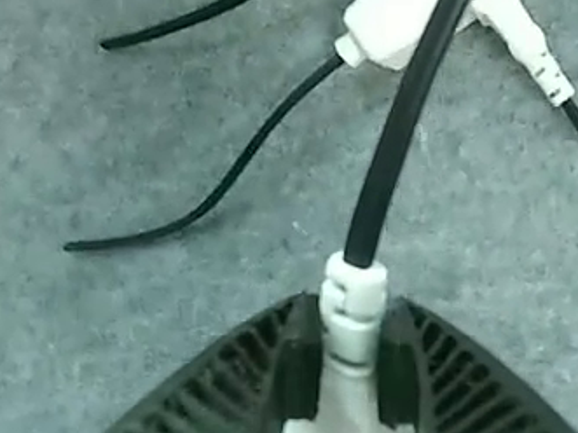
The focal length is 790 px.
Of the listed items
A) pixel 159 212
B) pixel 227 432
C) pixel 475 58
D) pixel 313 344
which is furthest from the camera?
pixel 159 212

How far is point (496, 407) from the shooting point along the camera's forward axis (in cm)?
10.0

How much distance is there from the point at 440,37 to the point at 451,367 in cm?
4.9

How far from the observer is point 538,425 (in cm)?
9.6

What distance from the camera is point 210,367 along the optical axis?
11.0 centimetres

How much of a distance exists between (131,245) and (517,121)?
13.9 centimetres

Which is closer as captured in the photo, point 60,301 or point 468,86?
point 468,86

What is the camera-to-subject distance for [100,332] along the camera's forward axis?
0.941 ft

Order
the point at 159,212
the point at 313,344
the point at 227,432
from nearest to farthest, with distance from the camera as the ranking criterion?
the point at 227,432
the point at 313,344
the point at 159,212

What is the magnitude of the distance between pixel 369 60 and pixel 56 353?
0.15m

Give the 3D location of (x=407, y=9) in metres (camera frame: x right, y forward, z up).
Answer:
(0.032, 0.213, 0.057)

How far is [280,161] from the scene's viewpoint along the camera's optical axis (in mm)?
259

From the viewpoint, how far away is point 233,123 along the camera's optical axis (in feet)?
0.88

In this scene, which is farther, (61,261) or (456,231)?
(61,261)

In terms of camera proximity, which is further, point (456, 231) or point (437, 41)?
point (456, 231)

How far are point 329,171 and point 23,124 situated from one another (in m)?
0.12

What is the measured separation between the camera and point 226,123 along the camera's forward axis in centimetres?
26.8

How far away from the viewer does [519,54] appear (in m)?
0.21

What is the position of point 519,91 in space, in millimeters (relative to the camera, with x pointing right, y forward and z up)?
(68, 224, 37)

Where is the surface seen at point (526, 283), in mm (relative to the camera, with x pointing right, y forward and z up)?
(68, 222, -20)

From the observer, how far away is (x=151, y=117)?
0.924 ft

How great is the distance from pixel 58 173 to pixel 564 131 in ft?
0.59

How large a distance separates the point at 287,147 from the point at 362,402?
137 mm
